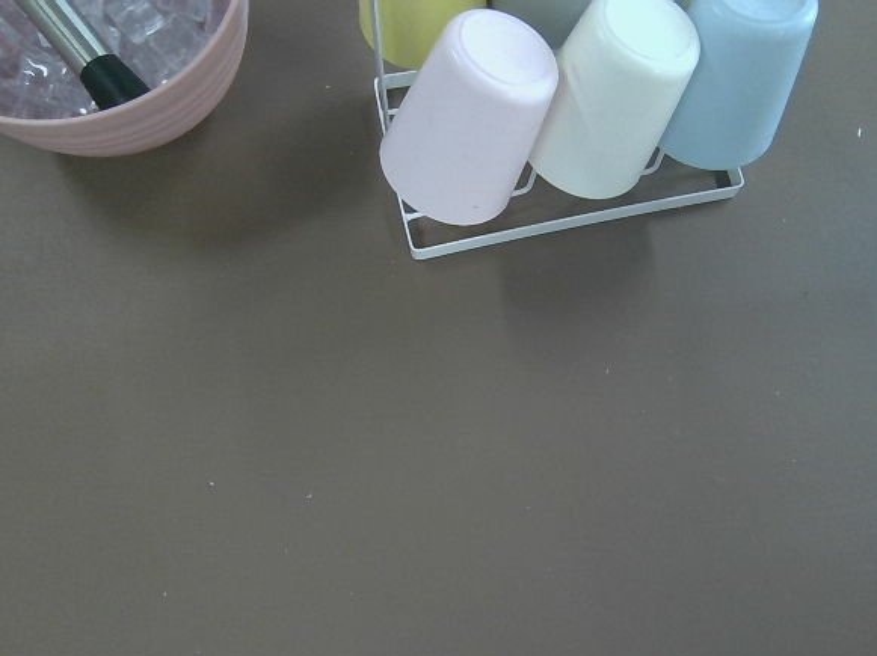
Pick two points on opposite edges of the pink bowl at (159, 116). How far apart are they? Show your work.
True size ≈ 12.8 cm
Opposite edges: (47, 149), (243, 45)
Size in the image = √((243 - 47)² + (149 - 45)²) = 222 px
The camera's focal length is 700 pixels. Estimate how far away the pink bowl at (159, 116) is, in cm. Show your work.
Distance from the camera = focal length × true size / size in the image = 700 × 12.8 / 222 = 40.4 cm
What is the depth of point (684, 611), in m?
0.413
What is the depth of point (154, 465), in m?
0.417
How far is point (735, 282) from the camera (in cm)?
46.6
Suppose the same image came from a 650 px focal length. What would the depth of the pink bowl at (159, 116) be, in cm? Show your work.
Distance from the camera = focal length × true size / size in the image = 650 × 12.8 / 222 = 37.5 cm
